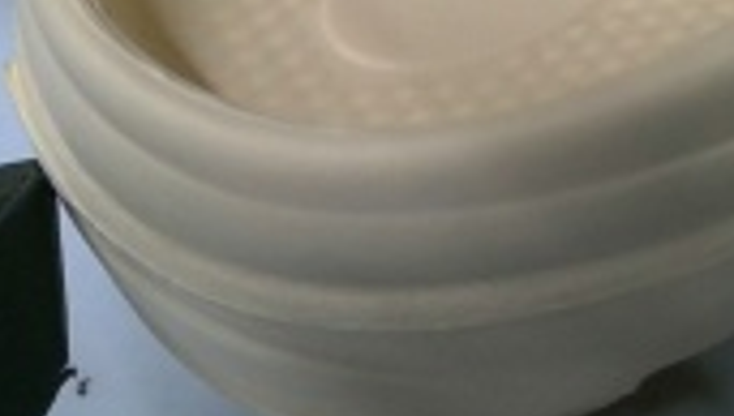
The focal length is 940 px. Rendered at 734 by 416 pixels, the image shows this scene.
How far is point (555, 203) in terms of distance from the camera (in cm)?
7.6

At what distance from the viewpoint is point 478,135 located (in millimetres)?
72

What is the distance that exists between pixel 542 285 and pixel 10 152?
10.3cm

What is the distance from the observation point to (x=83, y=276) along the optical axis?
13.3 cm

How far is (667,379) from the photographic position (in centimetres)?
13.1

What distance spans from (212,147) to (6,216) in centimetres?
1.9

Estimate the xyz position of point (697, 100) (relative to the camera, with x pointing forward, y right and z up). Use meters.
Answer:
(0.073, 0.026, 0.009)

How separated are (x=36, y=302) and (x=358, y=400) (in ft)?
0.100

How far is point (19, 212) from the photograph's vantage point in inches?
3.20

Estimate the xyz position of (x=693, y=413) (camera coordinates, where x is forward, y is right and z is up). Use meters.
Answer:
(0.128, 0.044, -0.028)

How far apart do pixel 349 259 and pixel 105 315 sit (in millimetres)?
72

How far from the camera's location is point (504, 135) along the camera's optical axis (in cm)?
7.2

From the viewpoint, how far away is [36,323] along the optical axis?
8.4 centimetres

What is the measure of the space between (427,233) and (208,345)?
27mm

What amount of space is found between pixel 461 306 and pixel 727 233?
2.6 centimetres

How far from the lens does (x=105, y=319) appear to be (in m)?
0.138

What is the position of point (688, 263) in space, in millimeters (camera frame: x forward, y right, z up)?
(84, 29, -5)

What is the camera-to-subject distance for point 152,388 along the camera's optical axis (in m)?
0.134
